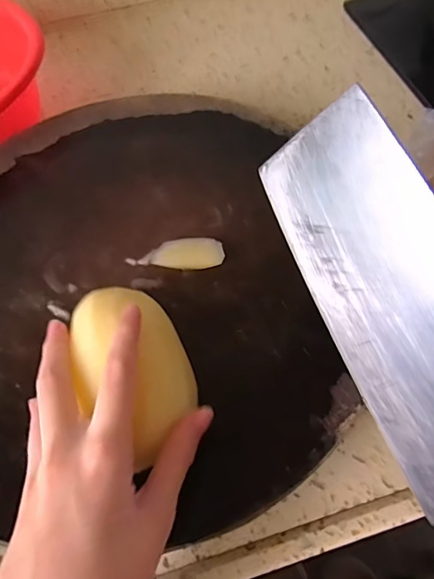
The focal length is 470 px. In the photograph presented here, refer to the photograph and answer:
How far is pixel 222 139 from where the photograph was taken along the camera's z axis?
1.210 ft

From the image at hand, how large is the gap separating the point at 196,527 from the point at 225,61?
1.450 ft

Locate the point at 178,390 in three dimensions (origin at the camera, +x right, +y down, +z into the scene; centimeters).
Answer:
(-2.0, 5.3, 24.9)

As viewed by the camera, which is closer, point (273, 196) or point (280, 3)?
point (273, 196)

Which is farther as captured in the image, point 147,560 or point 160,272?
point 160,272

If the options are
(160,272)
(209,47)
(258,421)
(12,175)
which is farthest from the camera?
(209,47)

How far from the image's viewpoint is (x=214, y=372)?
0.889 feet

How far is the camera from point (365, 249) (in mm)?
223

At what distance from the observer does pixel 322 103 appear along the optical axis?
0.441m

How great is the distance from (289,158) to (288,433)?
0.476 feet

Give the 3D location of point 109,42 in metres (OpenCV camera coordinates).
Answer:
(-0.122, -0.280, 0.520)

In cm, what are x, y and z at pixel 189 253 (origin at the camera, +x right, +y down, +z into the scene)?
(-1.8, -2.4, 30.8)

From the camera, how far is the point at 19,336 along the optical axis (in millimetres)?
295

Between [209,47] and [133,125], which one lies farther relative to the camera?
[209,47]

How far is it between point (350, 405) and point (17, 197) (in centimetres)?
27.7

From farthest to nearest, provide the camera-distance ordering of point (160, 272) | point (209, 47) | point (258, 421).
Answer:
point (209, 47)
point (160, 272)
point (258, 421)

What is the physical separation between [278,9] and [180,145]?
0.944 ft

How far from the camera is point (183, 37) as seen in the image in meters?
0.514

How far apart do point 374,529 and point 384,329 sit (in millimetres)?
114

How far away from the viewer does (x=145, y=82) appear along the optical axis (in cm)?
47.8

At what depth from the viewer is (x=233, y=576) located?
253 mm

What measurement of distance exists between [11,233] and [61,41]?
0.309 m

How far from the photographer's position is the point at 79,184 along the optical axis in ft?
1.173
